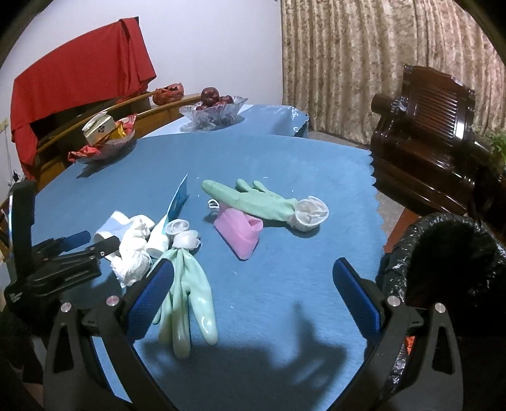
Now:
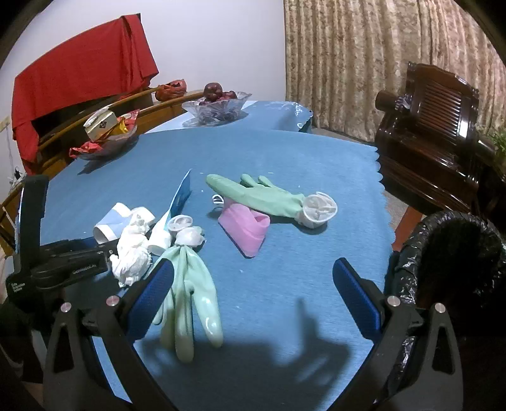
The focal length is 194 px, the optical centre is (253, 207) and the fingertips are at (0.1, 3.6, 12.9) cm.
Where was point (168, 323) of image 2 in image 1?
[165, 323]
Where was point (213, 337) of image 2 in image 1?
[209, 335]
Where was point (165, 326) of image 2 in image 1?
[163, 326]
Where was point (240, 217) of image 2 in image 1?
[234, 222]
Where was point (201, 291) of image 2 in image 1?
[197, 291]
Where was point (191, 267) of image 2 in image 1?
[187, 269]
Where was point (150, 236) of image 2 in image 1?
[148, 240]
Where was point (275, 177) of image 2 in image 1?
[269, 182]
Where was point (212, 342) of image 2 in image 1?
[208, 340]
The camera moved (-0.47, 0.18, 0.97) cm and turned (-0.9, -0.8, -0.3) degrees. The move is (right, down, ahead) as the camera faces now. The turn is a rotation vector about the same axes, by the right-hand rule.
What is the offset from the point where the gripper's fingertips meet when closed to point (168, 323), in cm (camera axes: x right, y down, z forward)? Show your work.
Match in image 1: (165, 323)
Lens distortion: too large to triangulate
Depth ~ 12.9 cm
Right of the camera ~ -7.2 cm
Down from the camera ~ 9.8 cm
Offset = (right, down, depth) - fingertips = (-7.2, 9.8, 12.9) - (0.1, 3.6, 12.9) = (-7.3, 6.2, 0.0) cm
If I closed now, would that point be between the fingertips? no
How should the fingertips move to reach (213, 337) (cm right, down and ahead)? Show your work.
Match in image 1: (209, 335)
Lens distortion: too large to triangulate
Depth ~ 12.8 cm
Right of the camera ~ -3.2 cm
Down from the camera ~ 10.5 cm
Offset = (right, down, depth) - fingertips = (-3.2, 10.5, 12.8) - (0.1, 3.6, 12.9) = (-3.3, 6.9, -0.1) cm
If I closed now, would that point be between the fingertips? no
